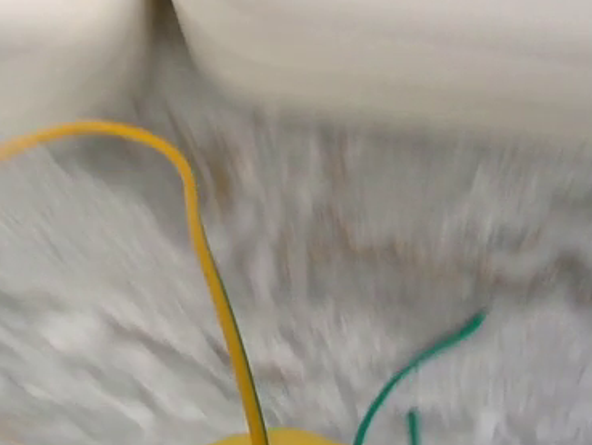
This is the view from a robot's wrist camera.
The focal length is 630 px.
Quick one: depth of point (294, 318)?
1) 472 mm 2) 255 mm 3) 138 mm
2) 255 mm
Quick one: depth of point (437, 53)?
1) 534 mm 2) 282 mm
2) 282 mm
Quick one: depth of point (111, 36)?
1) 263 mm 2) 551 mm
1) 263 mm
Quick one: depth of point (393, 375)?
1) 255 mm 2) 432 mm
1) 255 mm
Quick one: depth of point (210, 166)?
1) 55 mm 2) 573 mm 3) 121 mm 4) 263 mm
4) 263 mm
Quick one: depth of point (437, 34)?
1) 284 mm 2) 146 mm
1) 284 mm
